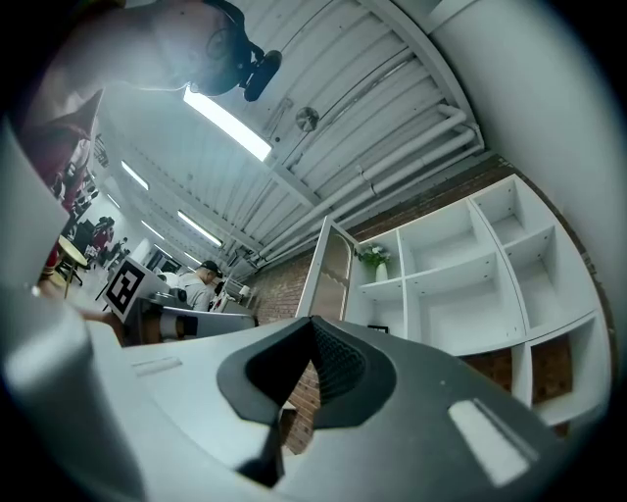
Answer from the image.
Input: Range to the point at (327, 123)? Reply in plain English.
Output: The point at (327, 123) sits 1.22 m from the camera.
Input: What depth does the camera see the point at (352, 176) at? Reply in plain English.
Output: The distance between the lens and the point at (352, 176) is 1.62 m.
Input: Tell me the distance from the camera to the point at (370, 194). Reply in plain English.
Output: The point at (370, 194) is at a depth of 1.30 m.
